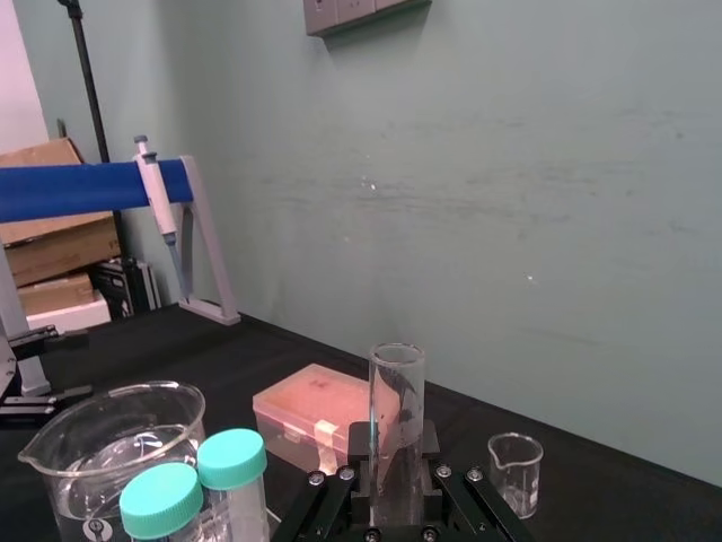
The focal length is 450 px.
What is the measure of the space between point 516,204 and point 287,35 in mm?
615

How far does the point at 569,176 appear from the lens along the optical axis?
0.626 m

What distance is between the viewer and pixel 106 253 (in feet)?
5.670

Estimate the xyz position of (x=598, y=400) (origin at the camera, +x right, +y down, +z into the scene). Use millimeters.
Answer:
(359, 188, 679)

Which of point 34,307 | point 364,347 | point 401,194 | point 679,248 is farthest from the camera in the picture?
point 34,307

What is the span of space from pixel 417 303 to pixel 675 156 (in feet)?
1.571

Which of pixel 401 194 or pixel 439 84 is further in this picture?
pixel 401 194

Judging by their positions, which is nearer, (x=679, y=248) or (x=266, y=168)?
(x=679, y=248)

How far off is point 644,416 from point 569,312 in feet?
0.588

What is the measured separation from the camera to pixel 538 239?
2.224 ft

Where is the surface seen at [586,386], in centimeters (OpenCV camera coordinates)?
(34.3, 16.9, 68.8)

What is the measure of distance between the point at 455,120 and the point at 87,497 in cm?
68.4

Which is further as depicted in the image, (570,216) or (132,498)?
(570,216)

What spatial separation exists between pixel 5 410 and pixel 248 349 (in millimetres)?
329

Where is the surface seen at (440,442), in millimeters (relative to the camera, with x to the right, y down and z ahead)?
(71, 156, 422)

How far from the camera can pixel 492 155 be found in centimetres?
69.6

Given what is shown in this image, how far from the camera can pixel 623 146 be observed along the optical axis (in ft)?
1.877

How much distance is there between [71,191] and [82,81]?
5.121ft

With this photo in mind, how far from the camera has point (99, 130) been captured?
3.413ft

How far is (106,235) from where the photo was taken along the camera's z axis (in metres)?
1.716

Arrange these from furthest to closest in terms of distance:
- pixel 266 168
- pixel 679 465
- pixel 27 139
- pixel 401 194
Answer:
pixel 27 139, pixel 266 168, pixel 401 194, pixel 679 465

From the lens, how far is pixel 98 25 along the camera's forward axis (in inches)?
60.04

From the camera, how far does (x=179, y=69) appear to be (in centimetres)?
124.7
